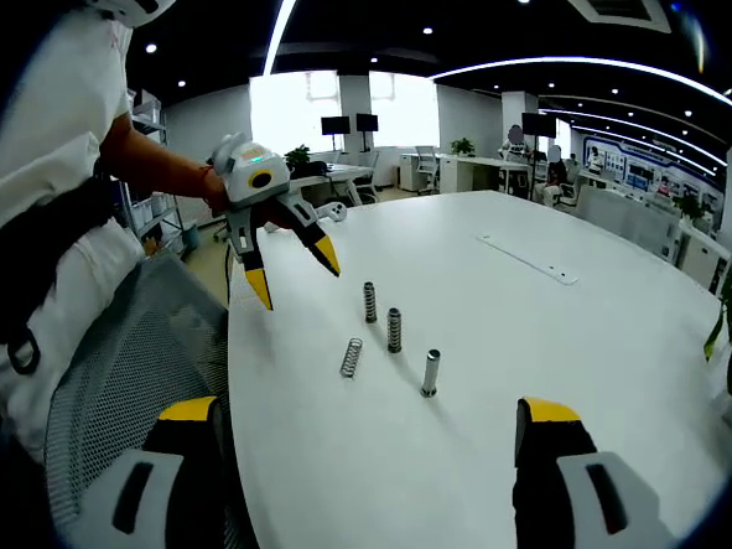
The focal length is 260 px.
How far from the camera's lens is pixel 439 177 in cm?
425.6

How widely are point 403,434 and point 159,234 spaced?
3.421 m

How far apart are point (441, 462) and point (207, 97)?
5319 millimetres

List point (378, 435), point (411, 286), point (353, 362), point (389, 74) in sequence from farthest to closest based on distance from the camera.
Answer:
point (389, 74) → point (411, 286) → point (353, 362) → point (378, 435)

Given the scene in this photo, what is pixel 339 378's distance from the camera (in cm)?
27.4

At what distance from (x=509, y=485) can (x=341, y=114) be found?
5.168m

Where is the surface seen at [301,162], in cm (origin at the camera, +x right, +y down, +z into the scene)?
(-60.1, -103.8, 222.5)

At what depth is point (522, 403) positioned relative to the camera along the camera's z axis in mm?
90

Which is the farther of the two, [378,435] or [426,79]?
[426,79]

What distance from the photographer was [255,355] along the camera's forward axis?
311mm

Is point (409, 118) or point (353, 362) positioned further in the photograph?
point (409, 118)

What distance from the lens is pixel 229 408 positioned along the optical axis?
252 mm

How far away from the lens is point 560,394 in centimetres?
20.6

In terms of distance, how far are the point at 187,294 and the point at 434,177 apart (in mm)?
4499

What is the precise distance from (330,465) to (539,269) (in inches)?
19.74

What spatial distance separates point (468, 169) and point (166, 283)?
4158 mm

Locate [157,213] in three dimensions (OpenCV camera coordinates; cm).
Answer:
(-231.5, -69.0, 216.6)

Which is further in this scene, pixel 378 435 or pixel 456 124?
pixel 456 124

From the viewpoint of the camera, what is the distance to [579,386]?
8.15 inches

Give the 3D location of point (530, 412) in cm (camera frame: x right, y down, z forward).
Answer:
(6.6, 5.5, 7.8)

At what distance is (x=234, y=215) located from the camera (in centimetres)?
28.1

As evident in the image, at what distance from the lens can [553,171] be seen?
3.151 meters

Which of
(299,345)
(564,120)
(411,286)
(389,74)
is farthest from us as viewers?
(564,120)
